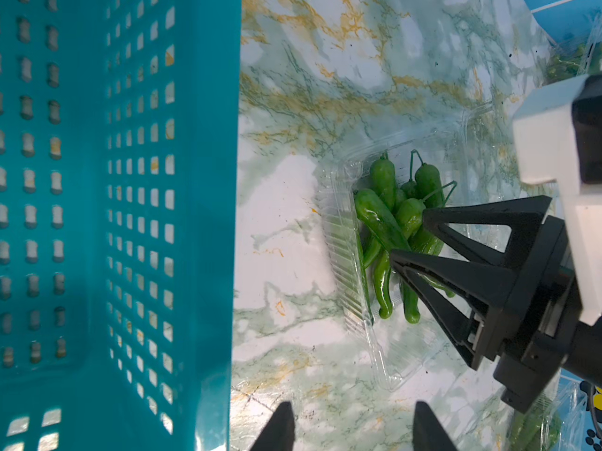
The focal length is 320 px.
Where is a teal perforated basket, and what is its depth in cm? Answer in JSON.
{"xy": [61, 88], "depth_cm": 14.8}
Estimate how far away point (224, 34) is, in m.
0.10
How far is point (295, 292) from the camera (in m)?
0.24
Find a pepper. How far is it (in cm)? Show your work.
Position in the image: (380, 276)
Opposite edges: (381, 253), (384, 318)
Span in pixels = sqrt((384 - 381)**2 + (318 - 253)**2) = 65 px
Real span ~ 5.9 cm
Distance from the camera = focal length * real span / span in pixels = 320 * 5.9 / 65 = 29.0 cm
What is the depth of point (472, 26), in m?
0.34
